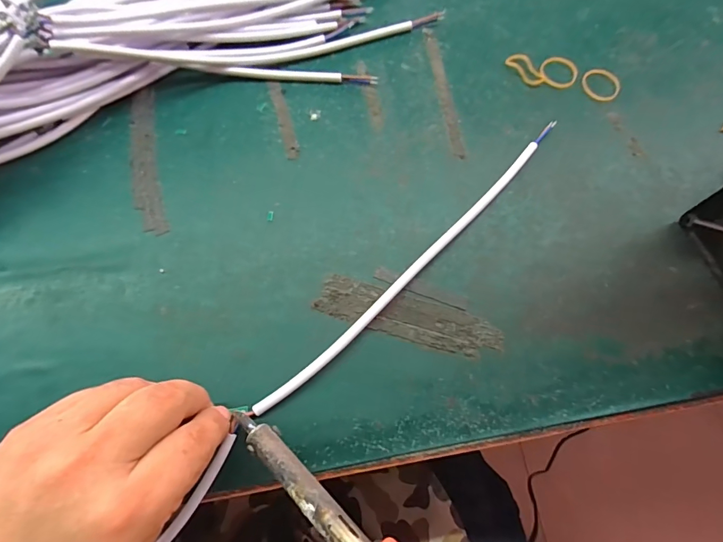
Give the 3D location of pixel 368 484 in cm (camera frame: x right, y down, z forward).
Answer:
(0.7, 19.2, 36.5)

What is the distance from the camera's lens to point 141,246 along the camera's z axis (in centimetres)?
28.1

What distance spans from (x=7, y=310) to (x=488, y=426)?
0.307m

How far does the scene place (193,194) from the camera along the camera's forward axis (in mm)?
293

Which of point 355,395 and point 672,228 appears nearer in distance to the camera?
point 355,395

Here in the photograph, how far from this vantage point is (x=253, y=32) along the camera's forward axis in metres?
0.336

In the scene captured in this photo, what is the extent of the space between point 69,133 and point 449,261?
298 millimetres

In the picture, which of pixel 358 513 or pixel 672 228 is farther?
pixel 358 513

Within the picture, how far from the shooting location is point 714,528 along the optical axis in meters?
0.931

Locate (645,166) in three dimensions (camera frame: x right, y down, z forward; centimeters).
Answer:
(22.1, -8.2, 30.8)

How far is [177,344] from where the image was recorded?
25.6cm

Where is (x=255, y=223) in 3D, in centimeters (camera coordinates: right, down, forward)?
(-7.4, -3.3, 28.7)

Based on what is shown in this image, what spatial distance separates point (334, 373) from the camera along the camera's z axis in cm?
25.1

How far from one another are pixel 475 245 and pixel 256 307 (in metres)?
0.154

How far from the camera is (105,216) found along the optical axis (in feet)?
0.950

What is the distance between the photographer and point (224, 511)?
0.385 m

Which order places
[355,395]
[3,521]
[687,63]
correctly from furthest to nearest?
[687,63], [355,395], [3,521]

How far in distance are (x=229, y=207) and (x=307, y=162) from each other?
6.6cm

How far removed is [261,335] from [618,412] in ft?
0.737

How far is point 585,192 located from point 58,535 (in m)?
0.351

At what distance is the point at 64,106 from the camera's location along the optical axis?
0.307m

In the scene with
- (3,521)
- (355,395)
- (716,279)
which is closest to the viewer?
(3,521)

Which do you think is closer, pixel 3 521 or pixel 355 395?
pixel 3 521
